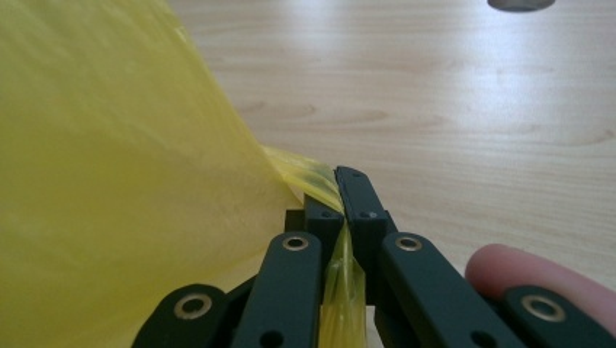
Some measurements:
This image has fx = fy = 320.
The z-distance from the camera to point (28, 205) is 114 millimeters.
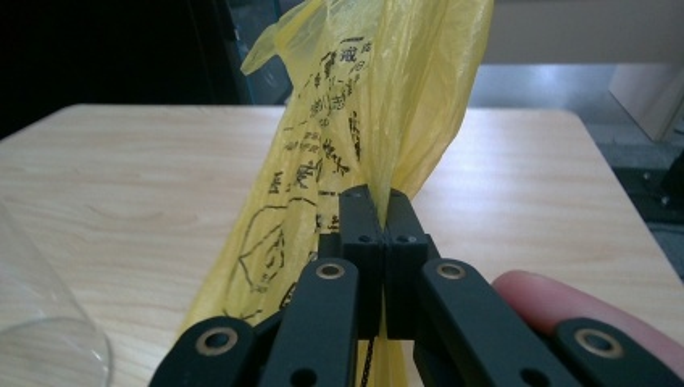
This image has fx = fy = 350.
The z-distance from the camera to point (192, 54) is 1296 millimeters.
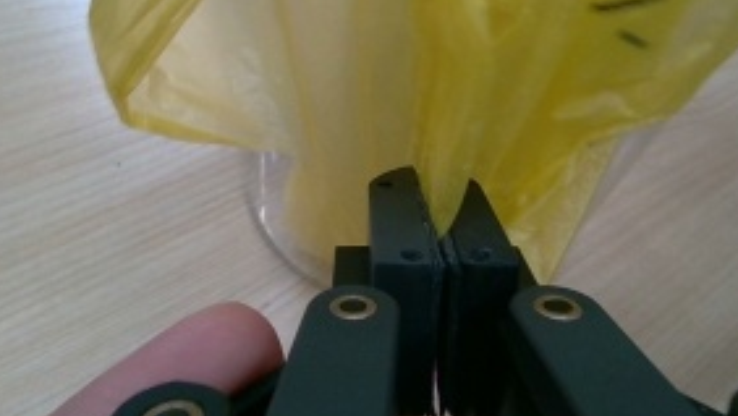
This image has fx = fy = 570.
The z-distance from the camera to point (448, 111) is 95 millimeters.
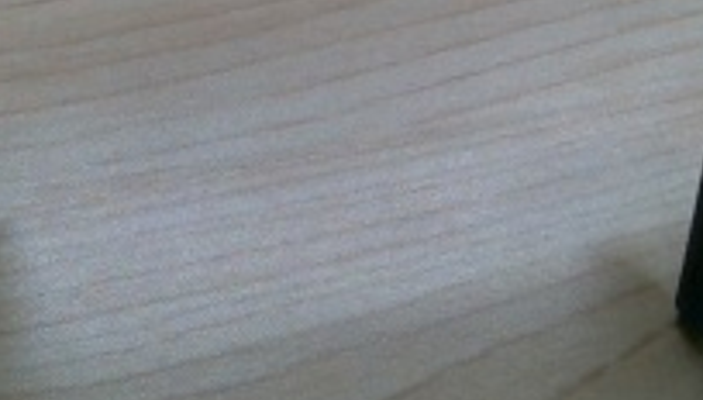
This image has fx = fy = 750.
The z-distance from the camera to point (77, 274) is 96 millimeters.
